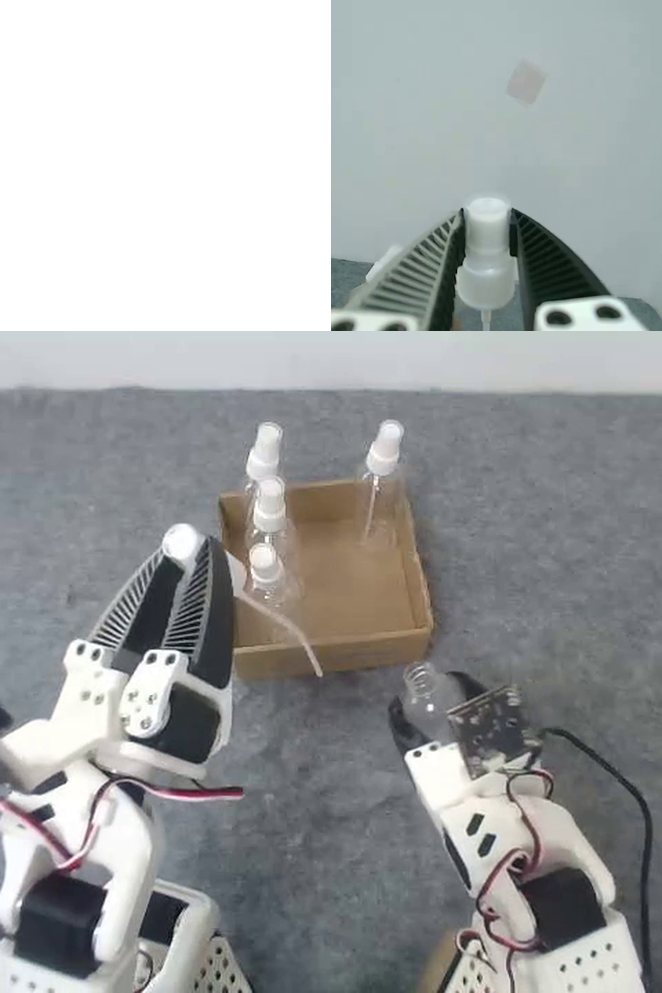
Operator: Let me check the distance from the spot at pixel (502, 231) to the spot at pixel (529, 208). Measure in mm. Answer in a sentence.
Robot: A straight line from the spot at pixel (502, 231) to the spot at pixel (529, 208) would be 487 mm long.
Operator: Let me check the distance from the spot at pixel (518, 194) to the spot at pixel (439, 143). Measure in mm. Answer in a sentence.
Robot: A straight line from the spot at pixel (518, 194) to the spot at pixel (439, 143) would be 184 mm long.
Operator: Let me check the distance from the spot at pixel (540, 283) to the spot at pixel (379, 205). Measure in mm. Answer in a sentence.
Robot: A straight line from the spot at pixel (540, 283) to the spot at pixel (379, 205) would be 475 mm long.
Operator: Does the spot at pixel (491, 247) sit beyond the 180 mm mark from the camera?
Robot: no
